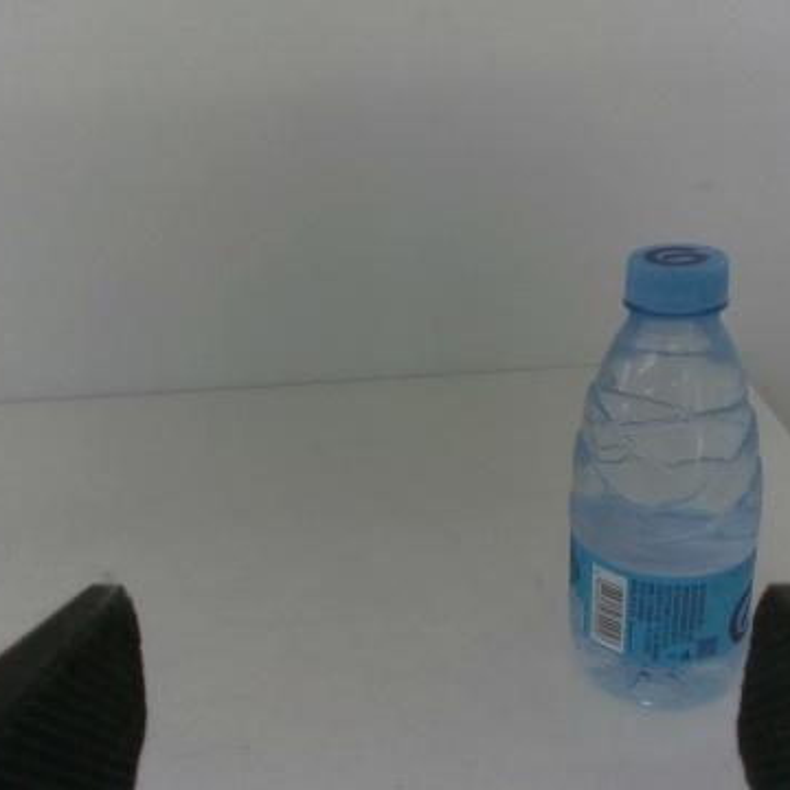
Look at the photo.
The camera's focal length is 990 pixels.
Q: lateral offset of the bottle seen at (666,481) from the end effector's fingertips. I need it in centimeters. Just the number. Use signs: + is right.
8.5
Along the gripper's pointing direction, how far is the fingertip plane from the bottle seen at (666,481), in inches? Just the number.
8.0
